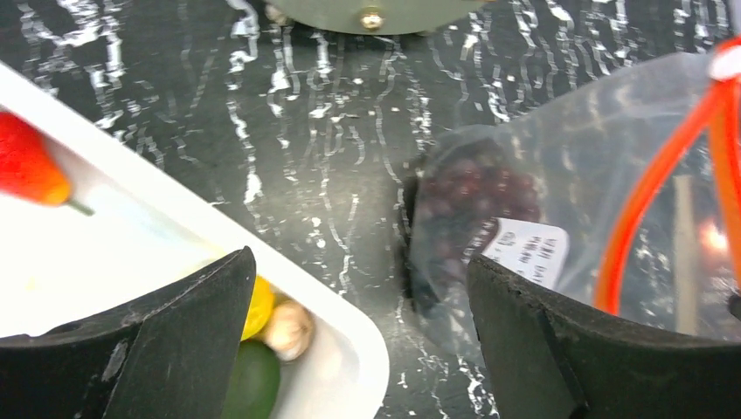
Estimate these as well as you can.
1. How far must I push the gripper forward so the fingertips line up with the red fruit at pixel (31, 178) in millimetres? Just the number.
116
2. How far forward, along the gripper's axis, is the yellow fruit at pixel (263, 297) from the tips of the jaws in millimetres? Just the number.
62
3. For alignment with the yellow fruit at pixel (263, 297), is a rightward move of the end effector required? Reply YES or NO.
NO
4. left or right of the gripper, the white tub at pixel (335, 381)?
left
